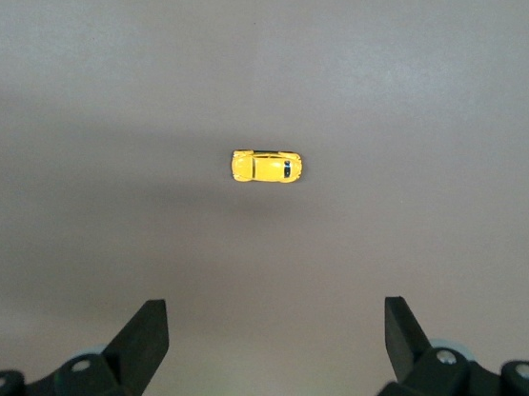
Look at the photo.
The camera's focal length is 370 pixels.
How long is a straight line from the fingertips to the yellow beetle car? Roughly is fine.
Answer:
Looks like 38cm.
